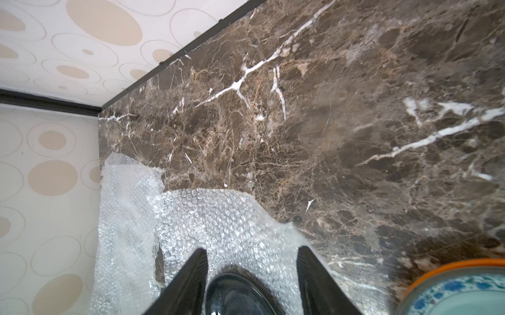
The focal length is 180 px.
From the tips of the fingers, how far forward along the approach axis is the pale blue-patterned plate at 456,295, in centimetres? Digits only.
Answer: 1.9
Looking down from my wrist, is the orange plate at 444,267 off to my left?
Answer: No.
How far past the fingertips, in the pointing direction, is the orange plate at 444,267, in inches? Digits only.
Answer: 1.1
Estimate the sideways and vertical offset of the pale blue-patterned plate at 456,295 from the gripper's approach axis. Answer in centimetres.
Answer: right 16.3, down 6.9
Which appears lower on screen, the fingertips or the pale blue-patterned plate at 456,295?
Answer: The pale blue-patterned plate at 456,295.
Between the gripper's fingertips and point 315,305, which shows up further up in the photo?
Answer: The gripper's fingertips.
